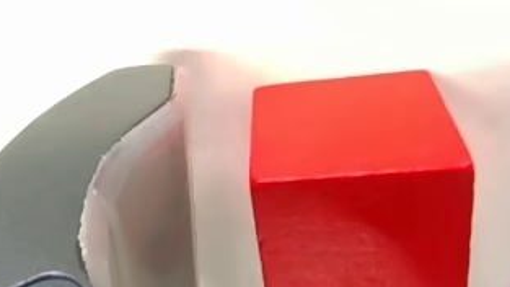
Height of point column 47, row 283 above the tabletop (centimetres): 9
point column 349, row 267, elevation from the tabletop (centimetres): 4
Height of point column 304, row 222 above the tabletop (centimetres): 4
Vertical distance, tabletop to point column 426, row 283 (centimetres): 4
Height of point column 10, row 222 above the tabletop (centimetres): 8
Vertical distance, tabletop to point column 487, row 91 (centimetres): 0
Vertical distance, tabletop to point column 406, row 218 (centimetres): 4
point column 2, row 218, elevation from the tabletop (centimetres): 8
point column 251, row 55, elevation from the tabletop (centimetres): 0
